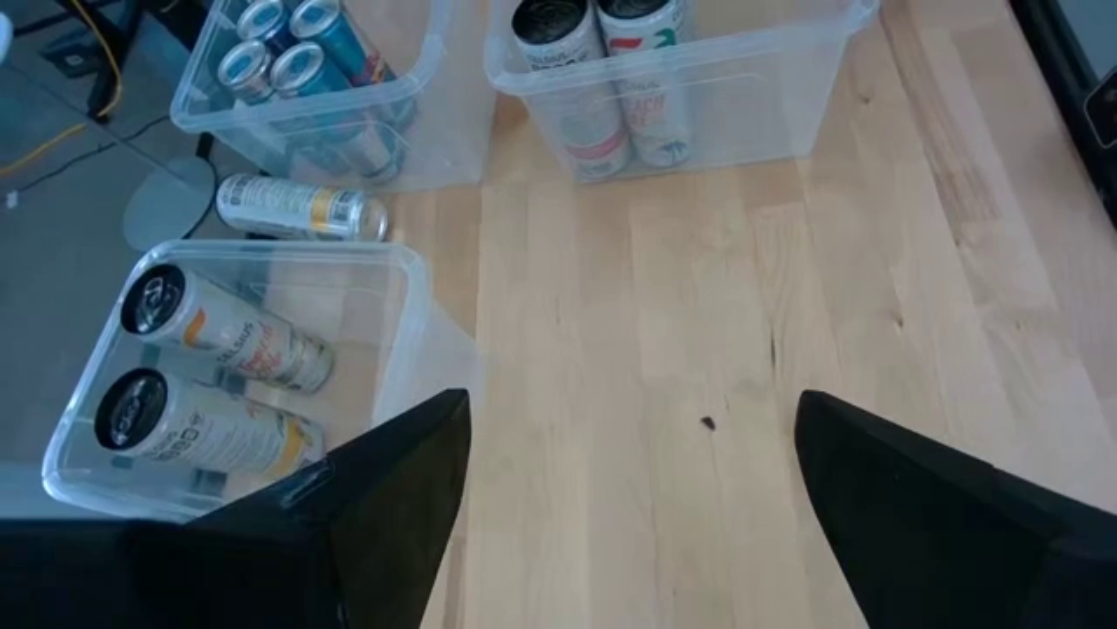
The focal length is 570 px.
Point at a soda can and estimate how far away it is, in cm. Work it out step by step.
Pixel: (168, 420)
Edges: (200, 467), (223, 390)
Size in the image = √((223 − 200)² + (467 − 390)²) = 80 px
Real size ≈ 5.3 cm
Depth = focal length × real size ÷ size in the image = 570 × 5.3 ÷ 80 = 37.8 cm
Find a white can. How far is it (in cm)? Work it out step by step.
Pixel: (281, 208)
Edges: (216, 199), (385, 223)
Size in the image = √((385 − 216)² + (223 − 199)²) = 171 px
Real size ≈ 16.5 cm
Depth = focal length × real size ÷ size in the image = 570 × 16.5 ÷ 171 = 55.0 cm
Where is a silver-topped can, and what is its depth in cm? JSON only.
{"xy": [323, 27], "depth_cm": 49.5}
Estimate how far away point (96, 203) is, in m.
2.091
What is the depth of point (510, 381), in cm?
46.8
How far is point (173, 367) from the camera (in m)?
0.431
